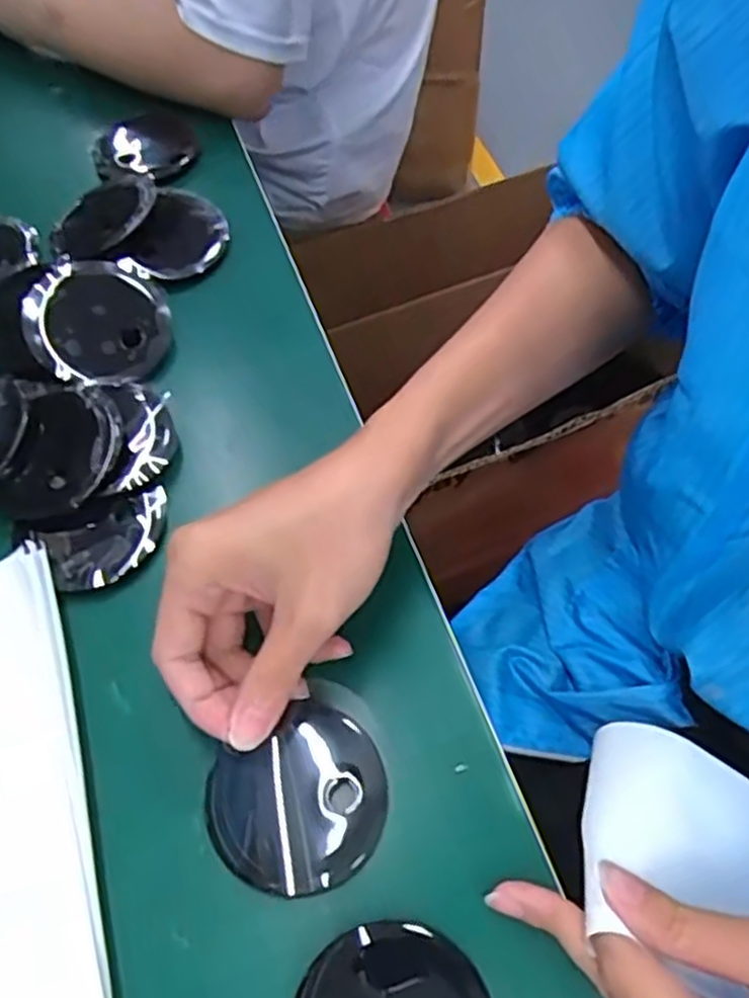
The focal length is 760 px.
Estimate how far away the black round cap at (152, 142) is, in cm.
58.0
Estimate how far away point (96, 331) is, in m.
0.459
